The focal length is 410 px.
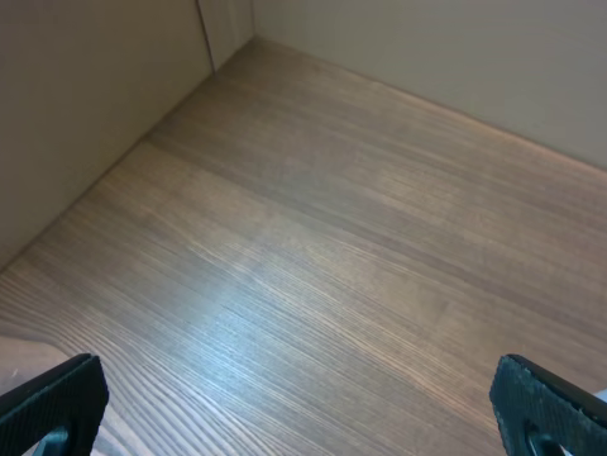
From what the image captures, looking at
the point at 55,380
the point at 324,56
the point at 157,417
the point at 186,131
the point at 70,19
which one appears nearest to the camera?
the point at 55,380

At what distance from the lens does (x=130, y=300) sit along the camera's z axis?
0.47 m

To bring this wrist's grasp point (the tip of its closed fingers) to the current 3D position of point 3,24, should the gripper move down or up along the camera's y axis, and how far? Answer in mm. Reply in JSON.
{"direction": "up", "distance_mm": 223}

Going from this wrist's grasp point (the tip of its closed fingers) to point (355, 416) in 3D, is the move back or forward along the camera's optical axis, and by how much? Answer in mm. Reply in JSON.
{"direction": "forward", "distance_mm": 303}

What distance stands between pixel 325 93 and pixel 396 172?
0.596 feet

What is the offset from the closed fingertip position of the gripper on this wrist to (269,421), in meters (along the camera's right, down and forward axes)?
(-0.032, 0.154, 0.303)

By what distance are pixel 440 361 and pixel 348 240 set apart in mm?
169

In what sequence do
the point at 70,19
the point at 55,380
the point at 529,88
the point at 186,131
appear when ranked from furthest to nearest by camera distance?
the point at 186,131 → the point at 529,88 → the point at 70,19 → the point at 55,380

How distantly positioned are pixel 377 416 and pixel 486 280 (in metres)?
0.20

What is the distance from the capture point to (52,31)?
0.42m

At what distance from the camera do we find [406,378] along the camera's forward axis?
416 millimetres

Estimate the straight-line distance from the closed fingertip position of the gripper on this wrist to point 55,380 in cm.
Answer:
5.0

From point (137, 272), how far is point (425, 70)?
47.5cm

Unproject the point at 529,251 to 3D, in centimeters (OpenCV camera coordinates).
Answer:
(26.7, 2.8, 48.4)

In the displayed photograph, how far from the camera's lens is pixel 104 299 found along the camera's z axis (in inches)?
18.45

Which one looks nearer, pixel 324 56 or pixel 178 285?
pixel 178 285

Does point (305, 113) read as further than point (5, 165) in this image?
Yes

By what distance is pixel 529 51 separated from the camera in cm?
48.9

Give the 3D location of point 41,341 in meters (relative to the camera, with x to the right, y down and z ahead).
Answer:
(-0.288, 0.124, 0.445)

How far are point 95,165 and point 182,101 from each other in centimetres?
16.8

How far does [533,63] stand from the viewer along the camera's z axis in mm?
498

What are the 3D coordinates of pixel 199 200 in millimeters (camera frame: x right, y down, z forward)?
(-136, -35, 536)

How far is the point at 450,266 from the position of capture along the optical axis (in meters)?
0.48

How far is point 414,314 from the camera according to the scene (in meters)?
0.45

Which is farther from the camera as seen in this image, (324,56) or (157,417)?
(324,56)

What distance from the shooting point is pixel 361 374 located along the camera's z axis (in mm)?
418

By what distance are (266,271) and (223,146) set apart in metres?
0.21
